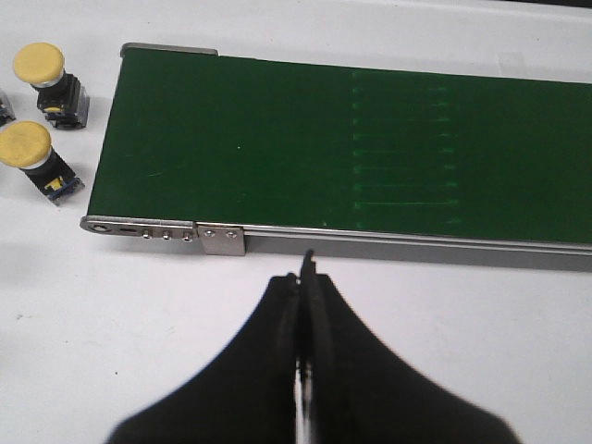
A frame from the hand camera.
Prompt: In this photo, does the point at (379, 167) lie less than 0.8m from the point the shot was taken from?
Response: yep

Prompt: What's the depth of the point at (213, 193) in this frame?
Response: 0.335m

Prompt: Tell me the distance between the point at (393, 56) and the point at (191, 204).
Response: 0.287m

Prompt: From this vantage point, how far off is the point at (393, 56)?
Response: 0.488m

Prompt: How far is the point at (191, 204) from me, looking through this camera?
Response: 0.330m

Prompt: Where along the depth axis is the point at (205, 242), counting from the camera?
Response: 0.357m

